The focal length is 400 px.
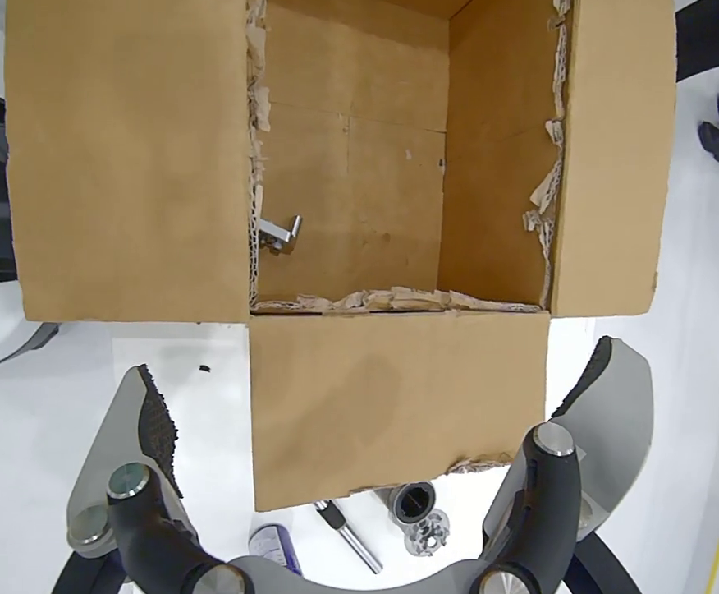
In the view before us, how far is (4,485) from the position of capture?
853 millimetres

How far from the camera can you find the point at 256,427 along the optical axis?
0.23m

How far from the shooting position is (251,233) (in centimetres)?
22.5

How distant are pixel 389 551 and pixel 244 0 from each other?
52.9 centimetres

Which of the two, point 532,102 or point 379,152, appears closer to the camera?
point 532,102

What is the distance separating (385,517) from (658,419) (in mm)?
1870

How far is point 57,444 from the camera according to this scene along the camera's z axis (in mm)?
887

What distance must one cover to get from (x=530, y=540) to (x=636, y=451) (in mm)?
36

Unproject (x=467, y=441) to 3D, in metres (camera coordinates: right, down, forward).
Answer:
(0.076, 0.106, 0.275)

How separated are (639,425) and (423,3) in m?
0.45

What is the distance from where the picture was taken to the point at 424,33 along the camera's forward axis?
1.365ft

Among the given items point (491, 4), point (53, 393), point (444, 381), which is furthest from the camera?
point (53, 393)

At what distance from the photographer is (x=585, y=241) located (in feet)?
0.99

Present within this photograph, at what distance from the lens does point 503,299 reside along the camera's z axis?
1.136ft

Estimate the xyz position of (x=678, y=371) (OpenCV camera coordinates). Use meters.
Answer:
(1.508, 0.351, 1.697)

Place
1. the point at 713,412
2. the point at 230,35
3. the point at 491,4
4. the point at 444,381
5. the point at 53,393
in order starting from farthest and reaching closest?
the point at 713,412
the point at 53,393
the point at 491,4
the point at 444,381
the point at 230,35

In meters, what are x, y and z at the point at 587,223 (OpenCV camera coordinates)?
(0.178, -0.059, 0.301)

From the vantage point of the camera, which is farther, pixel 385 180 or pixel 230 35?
pixel 385 180

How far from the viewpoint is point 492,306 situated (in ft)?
0.95

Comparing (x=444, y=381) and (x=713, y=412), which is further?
(x=713, y=412)

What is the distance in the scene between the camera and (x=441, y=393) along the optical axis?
26.7cm

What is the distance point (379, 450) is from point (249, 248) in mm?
150
